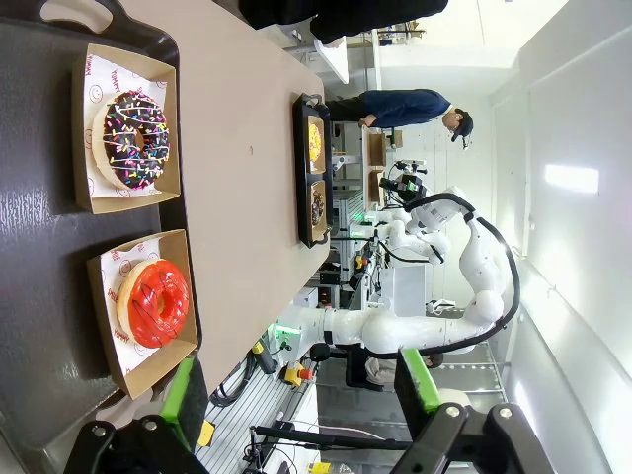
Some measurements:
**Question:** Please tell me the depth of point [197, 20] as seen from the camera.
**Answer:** 43 centimetres

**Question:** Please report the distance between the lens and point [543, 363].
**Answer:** 267 centimetres

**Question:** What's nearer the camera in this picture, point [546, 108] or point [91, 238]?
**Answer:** point [91, 238]

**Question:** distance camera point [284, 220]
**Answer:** 81 centimetres

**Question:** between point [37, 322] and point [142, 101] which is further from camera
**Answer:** point [142, 101]

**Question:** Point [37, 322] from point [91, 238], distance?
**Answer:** 10 centimetres

